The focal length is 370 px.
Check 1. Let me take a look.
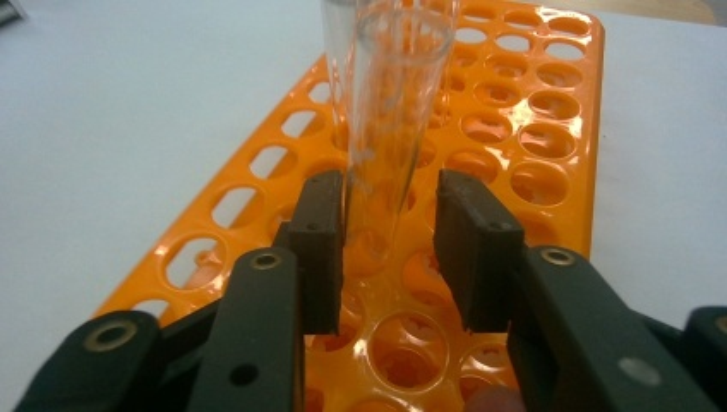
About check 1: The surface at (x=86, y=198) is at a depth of 192 millimeters.
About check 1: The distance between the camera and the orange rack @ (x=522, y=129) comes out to 141 millimeters.
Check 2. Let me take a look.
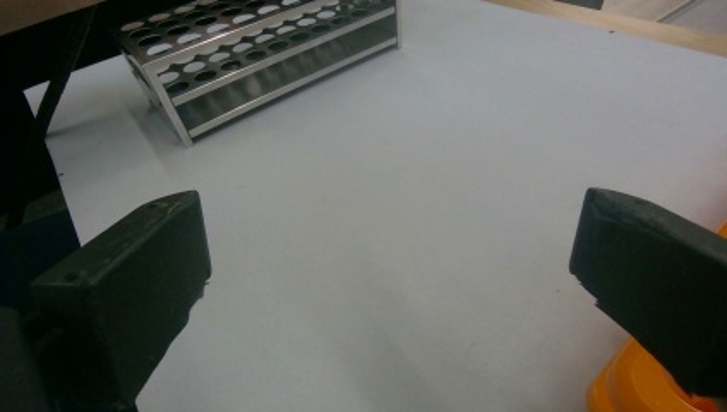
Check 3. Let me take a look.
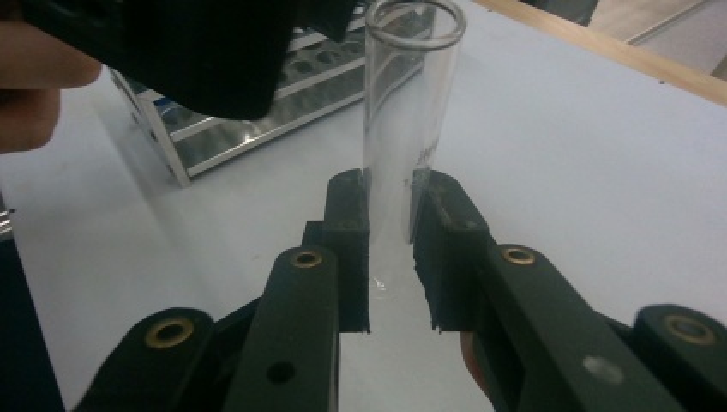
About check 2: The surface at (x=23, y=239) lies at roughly 318 millimeters from the camera.
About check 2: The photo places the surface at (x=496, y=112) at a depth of 300 millimeters.
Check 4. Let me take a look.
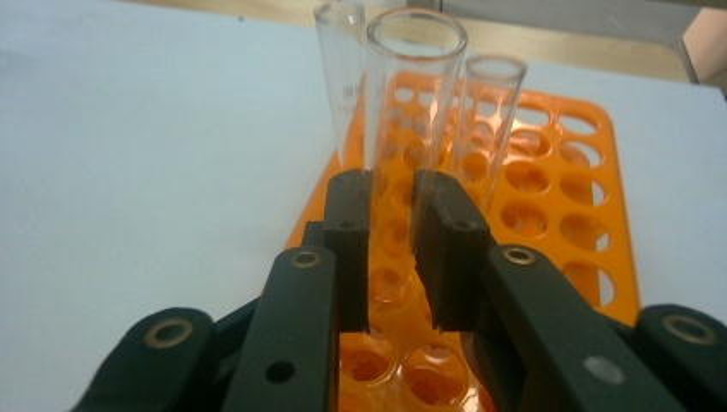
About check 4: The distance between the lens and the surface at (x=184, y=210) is 210 millimeters.
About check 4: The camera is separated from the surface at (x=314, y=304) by 61 millimeters.
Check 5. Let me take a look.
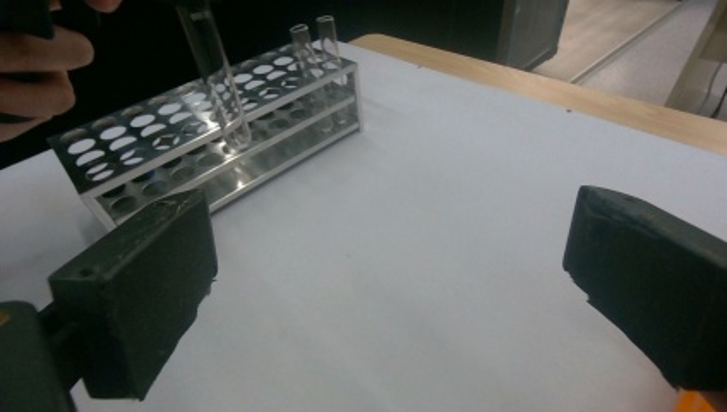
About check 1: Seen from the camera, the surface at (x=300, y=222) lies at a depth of 76 millimeters.
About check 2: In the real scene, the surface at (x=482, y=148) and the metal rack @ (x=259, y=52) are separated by 206 millimeters, point to point.
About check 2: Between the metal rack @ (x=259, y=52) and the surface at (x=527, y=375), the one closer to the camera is the surface at (x=527, y=375).
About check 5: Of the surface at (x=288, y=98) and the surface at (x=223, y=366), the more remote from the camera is the surface at (x=288, y=98).
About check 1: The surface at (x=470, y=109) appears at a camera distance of 149 millimeters.
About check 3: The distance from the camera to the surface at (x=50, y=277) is 206 millimeters.
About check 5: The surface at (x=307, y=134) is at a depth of 358 millimeters.
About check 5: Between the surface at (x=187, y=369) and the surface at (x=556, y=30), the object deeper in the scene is the surface at (x=556, y=30).
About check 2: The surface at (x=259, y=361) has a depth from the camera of 178 millimeters.
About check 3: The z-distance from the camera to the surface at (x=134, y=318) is 191 millimeters.
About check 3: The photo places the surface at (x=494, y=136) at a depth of 292 millimeters.
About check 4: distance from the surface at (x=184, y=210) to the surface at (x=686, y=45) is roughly 2117 millimeters
